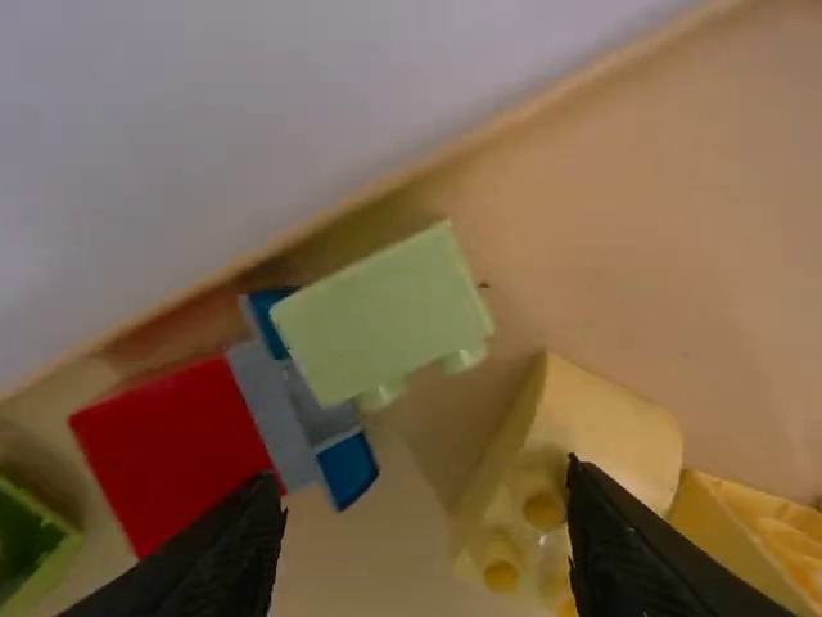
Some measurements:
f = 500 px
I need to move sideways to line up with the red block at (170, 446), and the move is 0.050 m to the left.
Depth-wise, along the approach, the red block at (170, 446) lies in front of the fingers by 0.006 m.
